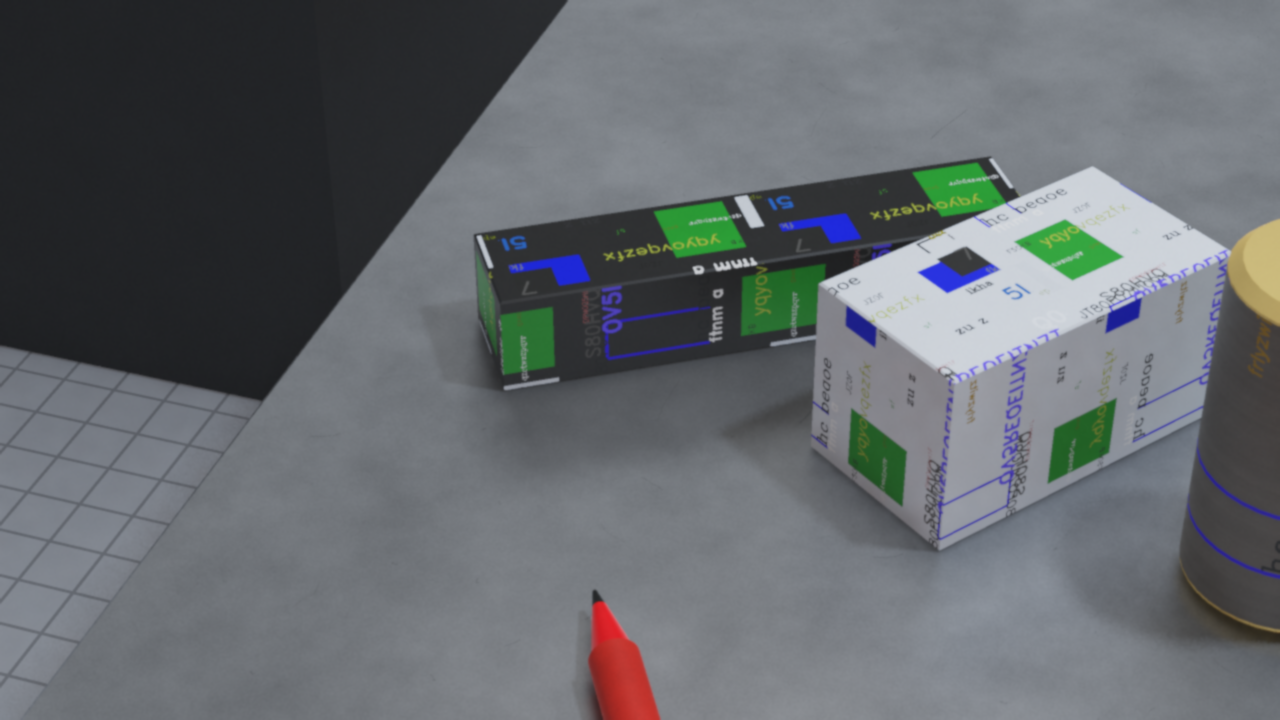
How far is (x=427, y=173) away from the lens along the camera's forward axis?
1963 mm

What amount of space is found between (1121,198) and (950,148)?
0.555 ft

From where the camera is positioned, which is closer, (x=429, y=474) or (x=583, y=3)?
(x=429, y=474)

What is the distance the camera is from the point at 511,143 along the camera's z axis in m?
1.006

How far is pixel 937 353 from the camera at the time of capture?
30.18 inches

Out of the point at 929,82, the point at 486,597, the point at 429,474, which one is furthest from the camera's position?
the point at 929,82

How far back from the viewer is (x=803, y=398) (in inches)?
34.02

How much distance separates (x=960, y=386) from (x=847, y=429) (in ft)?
0.225

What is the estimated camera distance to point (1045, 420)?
2.609ft

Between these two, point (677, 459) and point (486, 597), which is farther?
point (677, 459)

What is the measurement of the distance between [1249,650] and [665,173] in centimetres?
33.7

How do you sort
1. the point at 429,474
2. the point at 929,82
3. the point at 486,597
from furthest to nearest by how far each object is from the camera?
1. the point at 929,82
2. the point at 429,474
3. the point at 486,597

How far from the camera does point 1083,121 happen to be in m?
1.017

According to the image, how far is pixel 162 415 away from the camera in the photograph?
192.4 centimetres

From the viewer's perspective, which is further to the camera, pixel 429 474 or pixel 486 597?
pixel 429 474

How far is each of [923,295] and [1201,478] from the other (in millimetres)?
108

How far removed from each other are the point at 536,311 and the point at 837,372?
0.113 m

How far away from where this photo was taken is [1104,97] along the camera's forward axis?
40.68 inches

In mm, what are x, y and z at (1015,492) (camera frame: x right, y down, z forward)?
(126, 44, 806)

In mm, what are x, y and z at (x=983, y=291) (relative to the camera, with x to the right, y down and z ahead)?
(114, -23, 794)

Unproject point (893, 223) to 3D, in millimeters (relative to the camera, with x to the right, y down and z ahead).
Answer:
(93, -50, 884)

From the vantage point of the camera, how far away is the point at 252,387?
1928 millimetres

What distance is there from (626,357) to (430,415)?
75mm
